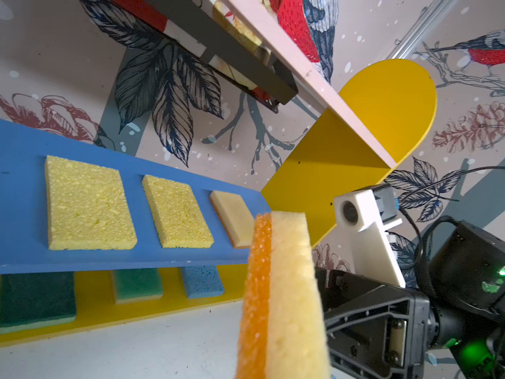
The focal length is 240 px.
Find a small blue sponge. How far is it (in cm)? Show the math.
Position in the image: (200, 277)
Opposite edges: (184, 283), (220, 279)
Size in the image = sqrt((220 - 184)^2 + (283 - 279)^2) = 36 px
True size ≈ 7.5 cm
Distance = focal length * true size / size in the image = 240 * 7.5 / 36 = 50.0 cm
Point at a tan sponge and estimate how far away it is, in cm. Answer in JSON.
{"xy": [89, 218], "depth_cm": 26.3}
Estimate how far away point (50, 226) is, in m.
0.24
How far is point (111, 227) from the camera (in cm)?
27.4
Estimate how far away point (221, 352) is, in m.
0.44
